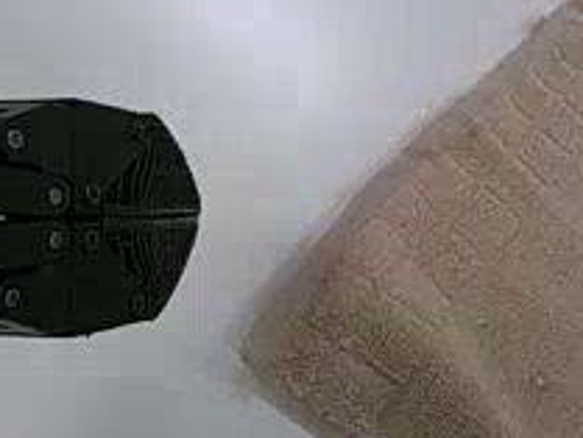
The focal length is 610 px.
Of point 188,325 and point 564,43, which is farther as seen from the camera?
point 564,43

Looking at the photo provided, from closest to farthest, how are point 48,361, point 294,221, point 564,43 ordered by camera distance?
point 48,361 → point 294,221 → point 564,43

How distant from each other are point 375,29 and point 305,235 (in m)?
0.134

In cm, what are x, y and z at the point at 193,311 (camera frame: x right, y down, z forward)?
(-3.7, 3.7, 25.1)

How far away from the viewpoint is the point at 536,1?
368 millimetres

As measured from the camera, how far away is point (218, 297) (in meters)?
0.255

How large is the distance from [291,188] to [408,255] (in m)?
0.061

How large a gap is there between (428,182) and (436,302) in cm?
6.2

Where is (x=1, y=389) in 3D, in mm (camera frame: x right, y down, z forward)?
(-100, 60, 233)

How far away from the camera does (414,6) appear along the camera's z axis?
345 millimetres

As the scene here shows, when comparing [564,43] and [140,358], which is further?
[564,43]

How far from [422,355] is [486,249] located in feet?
0.221

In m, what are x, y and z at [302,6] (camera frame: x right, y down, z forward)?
(0.007, -0.114, 0.329)

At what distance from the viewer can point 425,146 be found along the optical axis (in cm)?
30.2

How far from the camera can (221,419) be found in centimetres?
23.6

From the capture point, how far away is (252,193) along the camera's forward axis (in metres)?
0.276

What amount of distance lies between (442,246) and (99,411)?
0.157 m

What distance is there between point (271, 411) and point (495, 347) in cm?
10.3

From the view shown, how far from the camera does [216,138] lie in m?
0.284

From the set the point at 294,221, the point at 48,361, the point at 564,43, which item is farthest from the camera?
the point at 564,43

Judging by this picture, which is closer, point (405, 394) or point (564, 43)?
point (405, 394)

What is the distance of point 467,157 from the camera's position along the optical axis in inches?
11.95

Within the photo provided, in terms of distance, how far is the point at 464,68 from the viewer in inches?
13.03
